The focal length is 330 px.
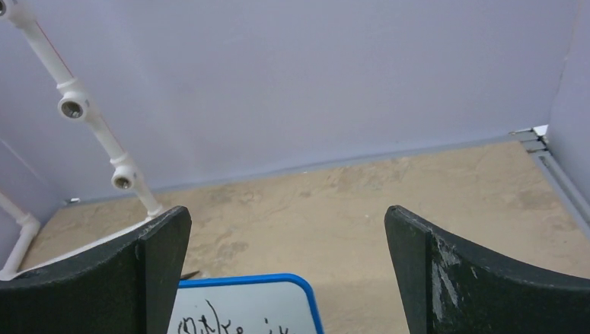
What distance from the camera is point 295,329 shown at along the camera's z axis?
0.923ft

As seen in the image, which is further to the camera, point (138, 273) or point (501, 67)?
point (501, 67)

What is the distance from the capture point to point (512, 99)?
0.60 m

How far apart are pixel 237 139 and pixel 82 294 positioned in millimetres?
674

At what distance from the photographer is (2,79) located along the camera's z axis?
695 mm

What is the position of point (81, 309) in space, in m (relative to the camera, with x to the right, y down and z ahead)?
(-0.043, 0.029, 0.065)

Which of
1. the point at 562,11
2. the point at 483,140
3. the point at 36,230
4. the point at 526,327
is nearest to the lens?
the point at 526,327

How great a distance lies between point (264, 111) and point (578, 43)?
53.0 centimetres

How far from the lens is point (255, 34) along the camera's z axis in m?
0.58

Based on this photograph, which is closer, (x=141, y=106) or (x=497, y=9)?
(x=497, y=9)

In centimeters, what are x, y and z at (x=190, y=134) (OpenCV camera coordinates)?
(-23.1, -7.2, 73.2)

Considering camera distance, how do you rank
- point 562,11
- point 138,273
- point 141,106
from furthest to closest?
point 141,106, point 562,11, point 138,273

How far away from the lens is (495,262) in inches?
3.07

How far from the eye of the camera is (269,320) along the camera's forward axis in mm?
283

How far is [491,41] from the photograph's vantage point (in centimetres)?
54.9

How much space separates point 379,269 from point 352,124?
0.999ft

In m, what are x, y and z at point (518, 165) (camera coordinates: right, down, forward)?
(0.379, -0.003, 0.561)

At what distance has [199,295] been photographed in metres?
0.29

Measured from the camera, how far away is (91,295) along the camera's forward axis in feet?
0.22

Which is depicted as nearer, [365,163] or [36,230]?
[365,163]

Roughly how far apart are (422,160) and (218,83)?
0.42 meters

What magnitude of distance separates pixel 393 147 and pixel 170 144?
49.5 centimetres

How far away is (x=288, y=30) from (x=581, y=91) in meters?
0.48
